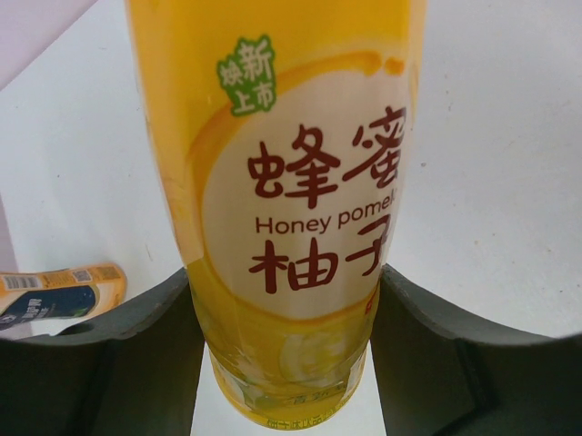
the point at x=531, y=126 z-depth = 306 millimetres
more remote of the point at x=361, y=324 and the point at x=195, y=213 = the point at x=361, y=324
the point at x=98, y=169 vs the point at x=276, y=161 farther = the point at x=98, y=169
depth at the point at x=152, y=395 = 87 millimetres
the point at x=345, y=123 camera distance = 62 millimetres
